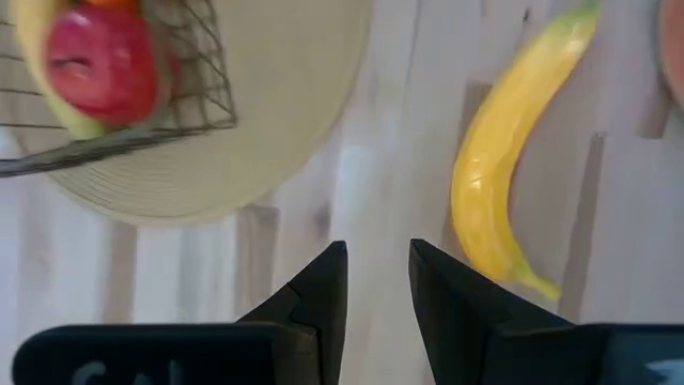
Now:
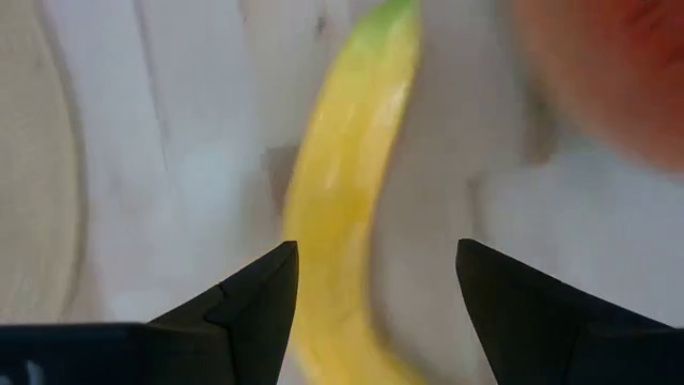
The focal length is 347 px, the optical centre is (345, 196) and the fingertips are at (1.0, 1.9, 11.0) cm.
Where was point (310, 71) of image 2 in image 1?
[511, 43]
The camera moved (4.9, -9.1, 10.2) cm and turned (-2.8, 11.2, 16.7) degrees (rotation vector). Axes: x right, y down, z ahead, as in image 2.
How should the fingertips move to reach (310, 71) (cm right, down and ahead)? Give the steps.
In image 1: (511, 43)
Lens distortion: small
With the camera's turn undone = (511, 43) rotated by (2.8, -11.2, -16.7) degrees = (388, 1)
Shift in x = 388 - 310 = 78 px
Pixels from centre = 388 - 345 = 43 px
Depth = (focal length * move right - pixels from centre * move ahead) / shift = (347 * 4.9 - 43 * 10.2) / 78 = (1700.3 - 438.6) / 78 = 1261.7 / 78 = 16.2 cm
Right of the camera = (x - centre x) * depth / focal length = (310 - 345) * 16.2 / 347 = -1.6 cm
Down from the camera = (y - centre y) * depth / focal length = (71 - 196) * 16.2 / 347 = -5.8 cm
From the fingertips = (right, down, depth) - fingertips = (-1.6, -5.8, 16.2) - (1.0, 1.9, 11.0) = (-2.6, -7.7, 5.2) cm
Would closing now pinch that exact spot? no
